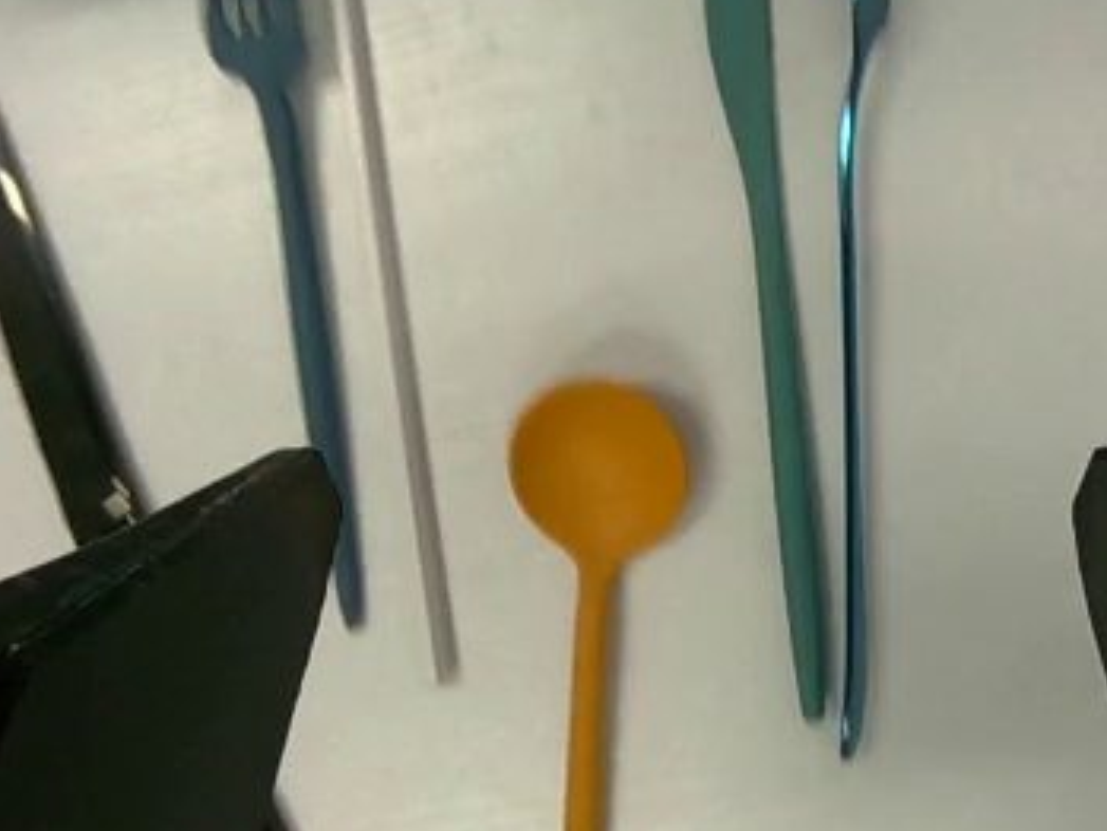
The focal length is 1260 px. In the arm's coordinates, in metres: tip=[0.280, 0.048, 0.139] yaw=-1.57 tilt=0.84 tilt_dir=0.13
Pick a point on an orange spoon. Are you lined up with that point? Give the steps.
Orange spoon: at (597, 502)
Where the gripper would land, going straight down: (789, 385)
Offset right in the picture: about -0.042 m
Offset up in the picture: about -0.027 m
Picture right, in the arm's axes = (cos(yaw), sin(yaw)) = (cos(-1.57), sin(-1.57)) = (0.001, -1.000)
Picture up, in the arm's axes = (-sin(yaw), cos(yaw)) = (1.000, 0.001)
Move = offset right * picture right + offset up * picture up = -0.042 * (0.001, -1.000) + (-0.027) * (1.000, 0.001) = (-0.027, 0.042) m
New position = tip + move = (0.280, 0.048) + (-0.027, 0.042) = (0.253, 0.090) m
Length of the move = sqrt((-0.027)^2 + 0.042^2) = 0.050 m
Lined up (within 0.02 m)? 0.050 >= 0.02, so no
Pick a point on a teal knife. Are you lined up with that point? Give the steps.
Teal knife: at (766, 248)
Where the gripper would land, going straight down: (789, 385)
Offset right in the picture: about -0.005 m
Offset up in the picture: about 0.030 m
Picture right, in the arm's axes = (cos(yaw), sin(yaw)) = (cos(-1.57), sin(-1.57)) = (0.001, -1.000)
Picture up, in the arm's axes = (-sin(yaw), cos(yaw)) = (1.000, 0.001)
Move = offset right * picture right + offset up * picture up = -0.005 * (0.001, -1.000) + 0.030 * (1.000, 0.001) = (0.030, 0.005) m
New position = tip + move = (0.280, 0.048) + (0.030, 0.005) = (0.310, 0.053) m
Length of the move = sqrt(0.030^2 + 0.005^2) = 0.030 m
Lined up (within 0.02 m)? 0.030 >= 0.02, so no
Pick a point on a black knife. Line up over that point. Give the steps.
Black knife: at (45, 344)
Where the gripper would land, going straight down: (789, 385)
Offset right in the picture: about -0.181 m
Offset up in the picture: about 0.008 m
Picture right, in the arm's axes = (cos(yaw), sin(yaw)) = (cos(-1.57), sin(-1.57)) = (0.001, -1.000)
Picture up, in the arm's axes = (-sin(yaw), cos(yaw)) = (1.000, 0.001)
Move = offset right * picture right + offset up * picture up = -0.181 * (0.001, -1.000) + 0.008 * (1.000, 0.001) = (0.008, 0.181) m
New position = tip + move = (0.280, 0.048) + (0.008, 0.181) = (0.288, 0.229) m
Length of the move = sqrt(0.008^2 + 0.181^2) = 0.181 m
Already lined up (within 0.02 m)? 0.181 >= 0.02, so no
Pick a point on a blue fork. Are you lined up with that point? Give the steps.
Blue fork: at (293, 185)
Where the gripper would land, going straight down: (789, 385)
Offset right in the picture: about -0.115 m
Offset up in the picture: about 0.046 m
Picture right, in the arm's axes = (cos(yaw), sin(yaw)) = (cos(-1.57), sin(-1.57)) = (0.001, -1.000)
Picture up, in the arm's axes = (-sin(yaw), cos(yaw)) = (1.000, 0.001)
Move = offset right * picture right + offset up * picture up = -0.115 * (0.001, -1.000) + 0.046 * (1.000, 0.001) = (0.046, 0.115) m
New position = tip + move = (0.280, 0.048) + (0.046, 0.115) = (0.326, 0.163) m
Length of the move = sqrt(0.046^2 + 0.115^2) = 0.124 m
Lined up (within 0.02 m)? 0.124 >= 0.02, so no
